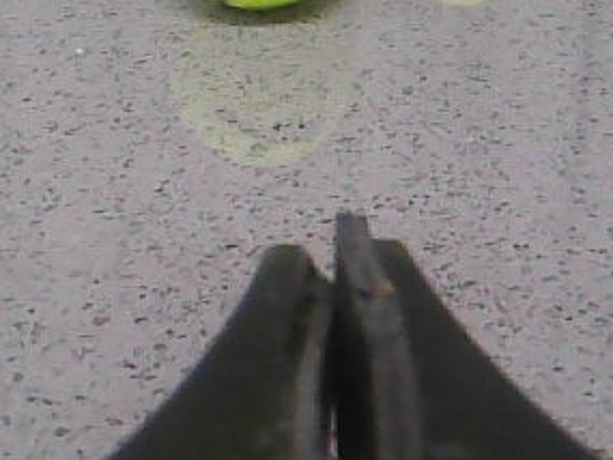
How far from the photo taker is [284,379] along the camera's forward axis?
9.1 centimetres

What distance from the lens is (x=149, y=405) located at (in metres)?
0.22

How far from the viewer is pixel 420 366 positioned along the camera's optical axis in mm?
92

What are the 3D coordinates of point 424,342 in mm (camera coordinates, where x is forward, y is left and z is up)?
(97, -11, -10)

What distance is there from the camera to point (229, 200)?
282 mm

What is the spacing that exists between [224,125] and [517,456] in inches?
9.68

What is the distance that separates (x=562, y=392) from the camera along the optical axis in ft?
0.72

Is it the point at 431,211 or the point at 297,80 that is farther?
the point at 297,80

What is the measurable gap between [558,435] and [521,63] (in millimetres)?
275

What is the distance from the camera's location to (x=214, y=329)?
0.24m

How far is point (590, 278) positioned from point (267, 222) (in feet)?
0.27

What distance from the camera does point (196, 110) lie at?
0.32 m

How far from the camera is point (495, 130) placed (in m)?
0.31

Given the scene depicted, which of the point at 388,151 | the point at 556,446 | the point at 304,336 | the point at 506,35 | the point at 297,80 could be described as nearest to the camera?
the point at 556,446

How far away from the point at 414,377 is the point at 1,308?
0.18m

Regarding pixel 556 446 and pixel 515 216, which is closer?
pixel 556 446

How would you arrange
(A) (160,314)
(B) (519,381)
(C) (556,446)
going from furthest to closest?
(A) (160,314) → (B) (519,381) → (C) (556,446)

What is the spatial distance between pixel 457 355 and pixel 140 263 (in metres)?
0.17

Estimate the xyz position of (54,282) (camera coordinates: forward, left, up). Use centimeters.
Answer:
(25.6, 5.9, -1.2)

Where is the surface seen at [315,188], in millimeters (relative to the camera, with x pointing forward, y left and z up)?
(285, -2, 11)

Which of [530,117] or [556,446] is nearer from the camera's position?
[556,446]

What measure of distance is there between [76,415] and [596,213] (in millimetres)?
136

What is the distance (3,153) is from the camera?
307 millimetres
